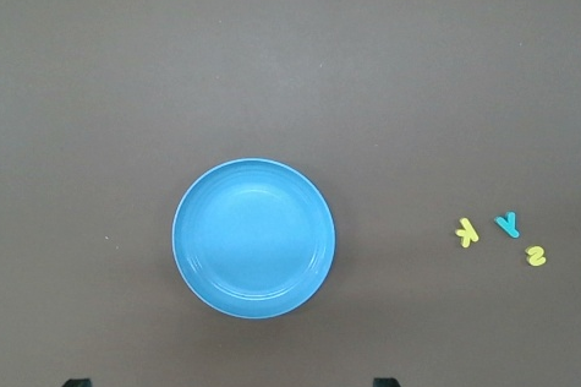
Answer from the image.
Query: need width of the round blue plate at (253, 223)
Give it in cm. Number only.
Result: 20
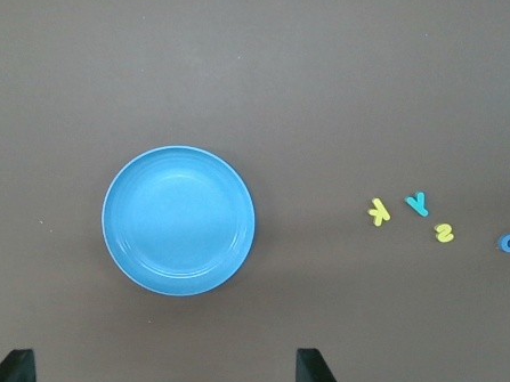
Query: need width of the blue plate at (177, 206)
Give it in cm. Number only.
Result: 20
